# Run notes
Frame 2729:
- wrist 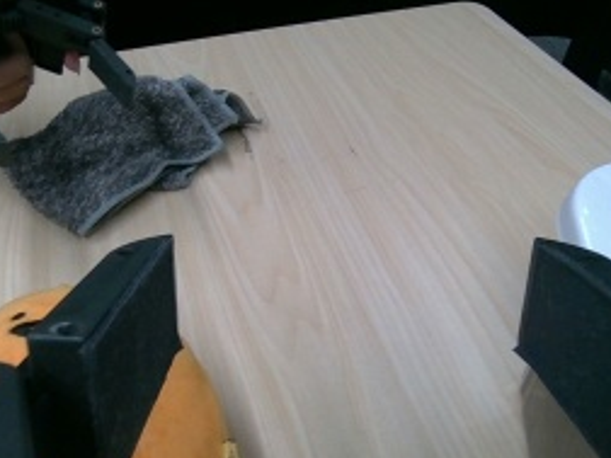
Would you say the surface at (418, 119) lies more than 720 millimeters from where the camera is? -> No.
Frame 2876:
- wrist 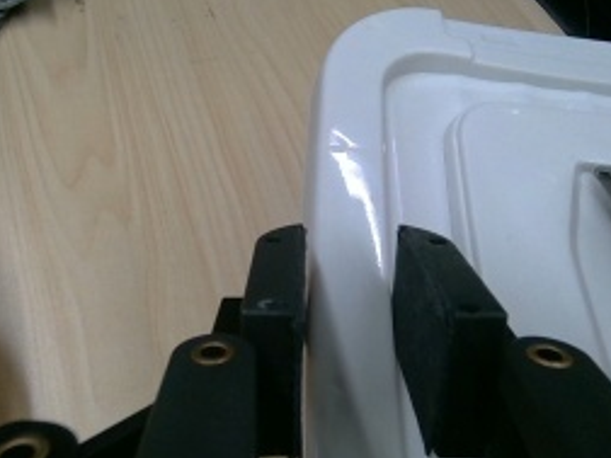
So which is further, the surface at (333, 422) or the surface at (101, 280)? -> surface at (101, 280)
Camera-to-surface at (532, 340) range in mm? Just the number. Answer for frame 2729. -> 97
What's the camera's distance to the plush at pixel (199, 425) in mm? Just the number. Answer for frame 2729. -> 205
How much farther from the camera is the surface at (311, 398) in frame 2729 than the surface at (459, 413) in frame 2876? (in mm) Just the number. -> 208
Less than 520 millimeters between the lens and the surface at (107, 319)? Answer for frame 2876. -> Yes.
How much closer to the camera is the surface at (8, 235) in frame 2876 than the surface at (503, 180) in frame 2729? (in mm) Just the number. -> 168
